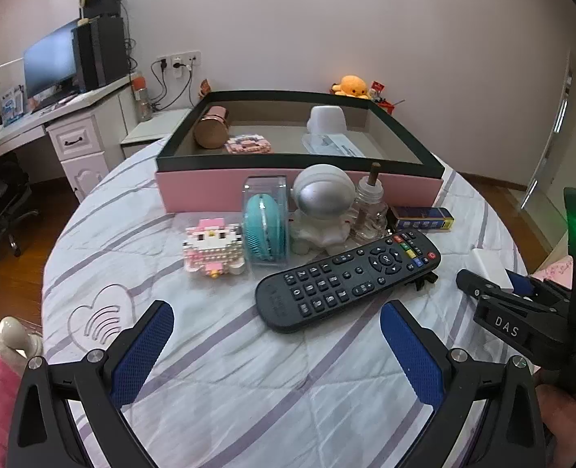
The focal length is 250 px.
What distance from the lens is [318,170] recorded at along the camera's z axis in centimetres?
18.0

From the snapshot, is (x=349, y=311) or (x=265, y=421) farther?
(x=349, y=311)

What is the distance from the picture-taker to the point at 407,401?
0.386 ft

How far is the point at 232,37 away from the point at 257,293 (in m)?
1.390

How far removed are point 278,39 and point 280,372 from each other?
1.439 m

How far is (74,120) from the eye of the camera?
26.62 inches

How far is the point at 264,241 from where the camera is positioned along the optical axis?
0.574 feet

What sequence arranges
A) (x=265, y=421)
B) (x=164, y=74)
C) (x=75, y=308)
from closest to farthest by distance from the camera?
(x=265, y=421)
(x=75, y=308)
(x=164, y=74)

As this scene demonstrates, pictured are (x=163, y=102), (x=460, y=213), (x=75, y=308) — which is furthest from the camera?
(x=163, y=102)

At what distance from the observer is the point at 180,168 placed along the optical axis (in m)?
0.198

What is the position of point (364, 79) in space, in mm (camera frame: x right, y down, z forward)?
(468, -917, 1240)

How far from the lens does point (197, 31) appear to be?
0.932 m

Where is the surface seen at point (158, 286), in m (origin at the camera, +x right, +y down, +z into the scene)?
(-0.095, 0.039, 0.164)

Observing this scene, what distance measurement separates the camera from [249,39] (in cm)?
102.0

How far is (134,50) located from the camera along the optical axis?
911 millimetres

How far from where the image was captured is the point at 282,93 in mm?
367

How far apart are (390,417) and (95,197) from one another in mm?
351

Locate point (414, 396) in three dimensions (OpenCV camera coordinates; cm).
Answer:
(8.3, 10.4, 12.0)

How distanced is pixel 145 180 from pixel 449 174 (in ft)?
1.407

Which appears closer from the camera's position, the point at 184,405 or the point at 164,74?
the point at 184,405

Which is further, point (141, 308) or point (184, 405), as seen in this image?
point (141, 308)

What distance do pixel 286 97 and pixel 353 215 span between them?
0.276 meters

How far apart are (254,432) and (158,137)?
3.922ft
